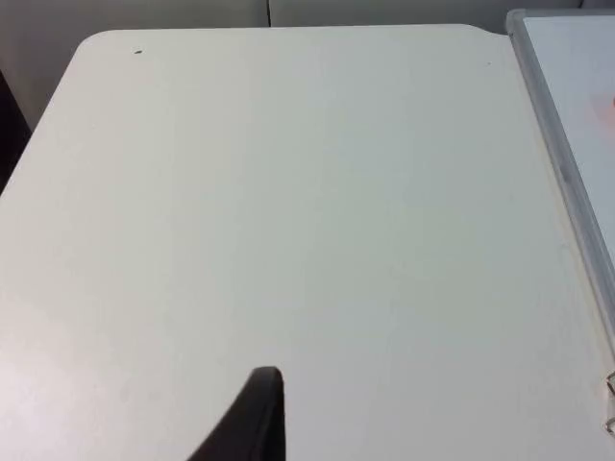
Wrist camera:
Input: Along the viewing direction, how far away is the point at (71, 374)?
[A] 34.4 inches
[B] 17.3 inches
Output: [B]
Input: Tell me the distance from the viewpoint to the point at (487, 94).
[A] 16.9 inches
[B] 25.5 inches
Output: [B]
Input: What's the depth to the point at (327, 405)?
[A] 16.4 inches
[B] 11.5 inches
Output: [A]
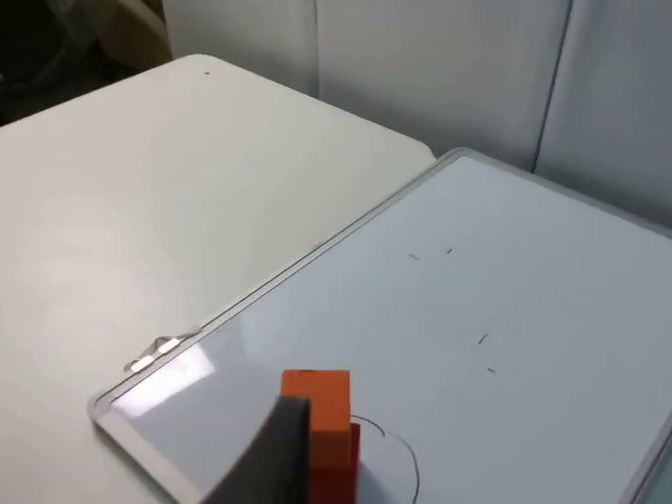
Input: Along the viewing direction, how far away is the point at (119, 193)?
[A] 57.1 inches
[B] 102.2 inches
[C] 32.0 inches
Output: [C]
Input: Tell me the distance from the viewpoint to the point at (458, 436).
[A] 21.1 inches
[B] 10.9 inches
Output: [A]
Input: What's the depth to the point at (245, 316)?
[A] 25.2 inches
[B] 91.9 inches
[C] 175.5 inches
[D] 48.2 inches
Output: [A]
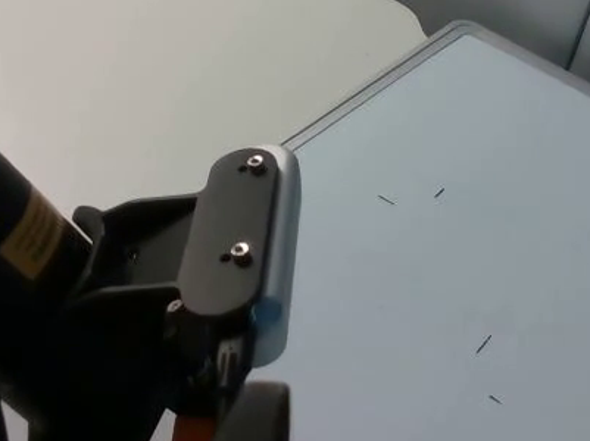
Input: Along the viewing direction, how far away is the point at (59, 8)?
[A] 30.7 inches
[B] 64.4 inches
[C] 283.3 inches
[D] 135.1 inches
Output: [A]
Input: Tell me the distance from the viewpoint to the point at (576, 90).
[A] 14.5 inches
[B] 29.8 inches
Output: [B]
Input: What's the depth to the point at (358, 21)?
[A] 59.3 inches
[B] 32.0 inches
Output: [B]
